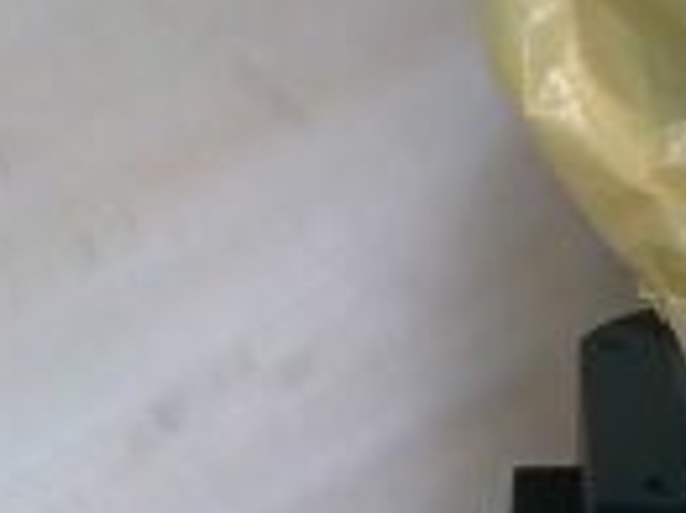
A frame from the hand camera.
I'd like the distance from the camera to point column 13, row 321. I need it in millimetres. 181 millimetres
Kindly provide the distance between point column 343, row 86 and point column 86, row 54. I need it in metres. 0.045 metres
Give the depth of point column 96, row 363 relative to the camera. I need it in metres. 0.175 metres
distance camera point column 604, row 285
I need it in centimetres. 17.8 centimetres
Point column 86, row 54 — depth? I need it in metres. 0.216 metres
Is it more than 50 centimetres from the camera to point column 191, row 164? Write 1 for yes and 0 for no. 0
